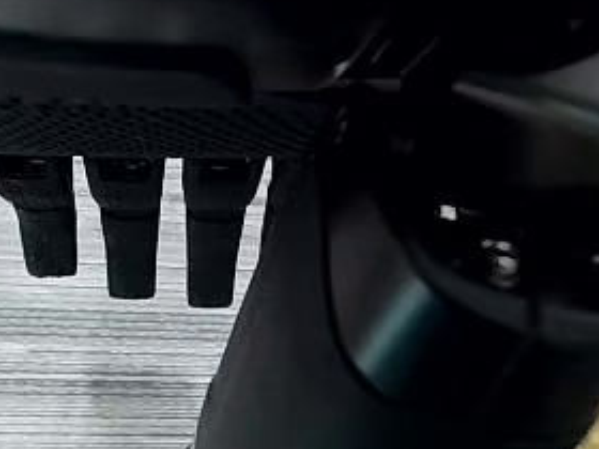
Question: distance from camera to point (28,317), in centimetres? A rough figure will do.
Answer: 49 centimetres.

Question: Pick the farther one: point (264,388) or point (7,308).
Answer: Point (7,308).

Question: whats closer to the camera point (150,174) or point (227,370)
Answer: Point (227,370).

Question: Tell me the distance from the viewpoint to point (324,281). In centimetres, please. A rough figure will do.
Answer: 6 centimetres.

Question: Any idea how far point (264,388) is from point (120,103), in centimetres? A rough figure will do.
Answer: 3 centimetres.

Question: So how far is point (324,281) from point (227,370), in centimetres? A rough figure will do.
Answer: 2 centimetres.

Question: What's the distance between point (150,174) and point (28,317), in centimetres? A rough figure will do.
Answer: 41 centimetres.

